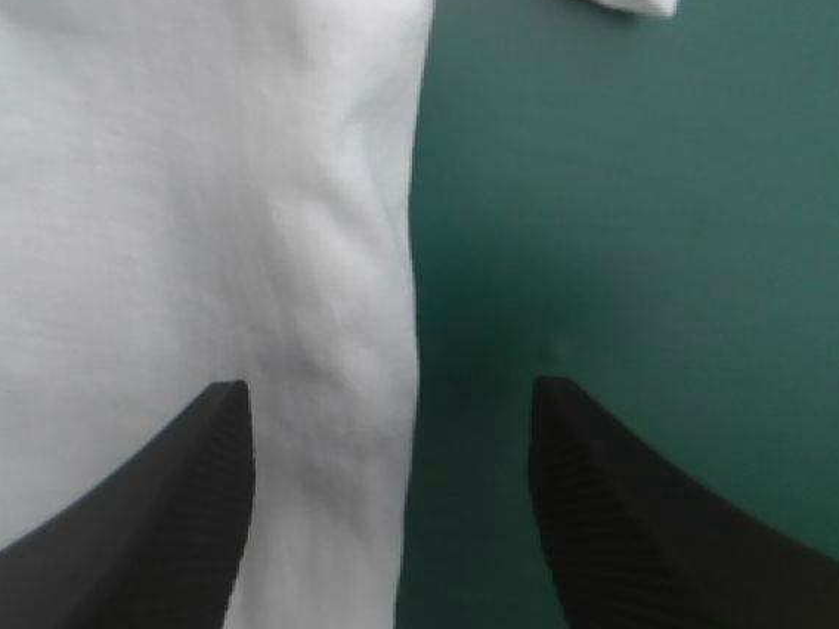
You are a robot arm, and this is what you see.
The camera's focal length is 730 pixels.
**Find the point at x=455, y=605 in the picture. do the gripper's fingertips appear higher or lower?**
higher

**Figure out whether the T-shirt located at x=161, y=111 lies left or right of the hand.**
left

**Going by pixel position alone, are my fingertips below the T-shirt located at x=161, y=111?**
yes

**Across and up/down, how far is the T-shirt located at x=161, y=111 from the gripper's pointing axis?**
4.0cm left, then 4.9cm up

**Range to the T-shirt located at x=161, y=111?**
13.0cm

